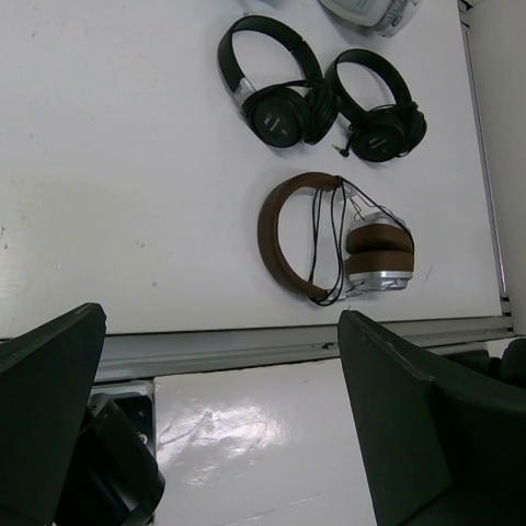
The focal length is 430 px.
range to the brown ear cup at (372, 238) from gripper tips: 42.6 centimetres
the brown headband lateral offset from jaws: 9.5 centimetres right
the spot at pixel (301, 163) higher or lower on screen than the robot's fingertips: higher
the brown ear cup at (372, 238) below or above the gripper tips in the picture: above
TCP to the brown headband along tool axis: 32.6 centimetres
